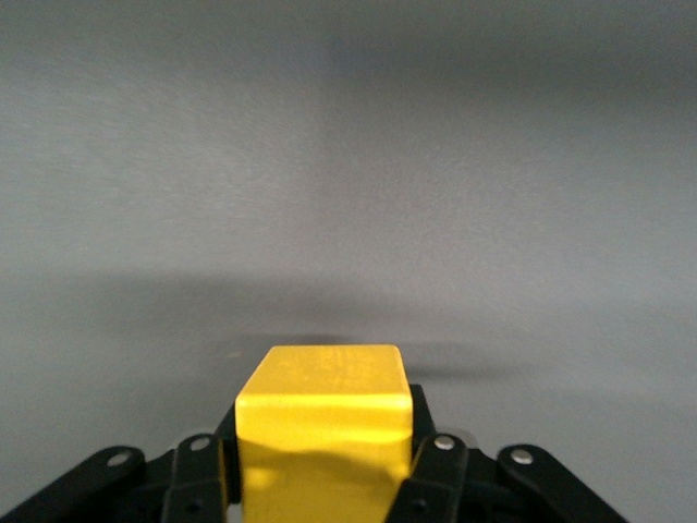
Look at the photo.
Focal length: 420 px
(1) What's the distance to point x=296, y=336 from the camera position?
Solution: Its depth is about 22 centimeters.
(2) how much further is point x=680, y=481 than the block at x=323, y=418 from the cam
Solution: Roughly 11 centimeters.
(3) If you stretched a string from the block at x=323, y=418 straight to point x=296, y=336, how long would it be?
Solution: ~11 centimeters
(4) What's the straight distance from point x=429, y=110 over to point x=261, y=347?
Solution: That's roughly 15 centimeters.
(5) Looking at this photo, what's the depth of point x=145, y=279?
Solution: 22 centimeters from the camera.
